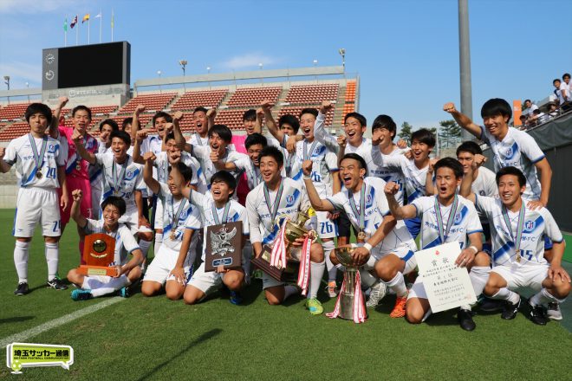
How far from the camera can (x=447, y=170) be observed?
12.2 ft

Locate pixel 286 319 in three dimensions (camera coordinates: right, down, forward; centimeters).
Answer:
(0, 115, 366)

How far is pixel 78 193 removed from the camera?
14.9ft

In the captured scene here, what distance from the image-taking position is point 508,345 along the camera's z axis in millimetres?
3000

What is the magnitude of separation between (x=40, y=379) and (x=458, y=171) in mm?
3552

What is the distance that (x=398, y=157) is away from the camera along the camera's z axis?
4789 mm

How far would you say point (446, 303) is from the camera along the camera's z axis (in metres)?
3.33

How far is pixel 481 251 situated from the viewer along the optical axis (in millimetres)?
3758

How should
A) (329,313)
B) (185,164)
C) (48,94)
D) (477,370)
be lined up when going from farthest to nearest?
(48,94) → (185,164) → (329,313) → (477,370)

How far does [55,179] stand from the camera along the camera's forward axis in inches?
192

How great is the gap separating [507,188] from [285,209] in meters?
2.10

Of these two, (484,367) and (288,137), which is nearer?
(484,367)

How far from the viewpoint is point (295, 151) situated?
520cm

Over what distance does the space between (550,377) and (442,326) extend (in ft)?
3.36

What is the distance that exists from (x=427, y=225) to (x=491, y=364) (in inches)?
55.5

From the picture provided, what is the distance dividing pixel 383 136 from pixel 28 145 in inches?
160

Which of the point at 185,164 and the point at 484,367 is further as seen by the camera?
the point at 185,164

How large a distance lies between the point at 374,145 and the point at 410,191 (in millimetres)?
676

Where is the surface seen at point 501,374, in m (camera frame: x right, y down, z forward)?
(1.32, 1.13, 2.53)

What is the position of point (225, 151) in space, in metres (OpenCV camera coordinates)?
(-0.76, -0.49, 5.20)

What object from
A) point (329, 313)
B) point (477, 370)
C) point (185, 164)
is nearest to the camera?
point (477, 370)

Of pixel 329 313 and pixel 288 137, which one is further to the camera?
pixel 288 137

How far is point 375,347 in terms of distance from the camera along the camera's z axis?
2963 mm
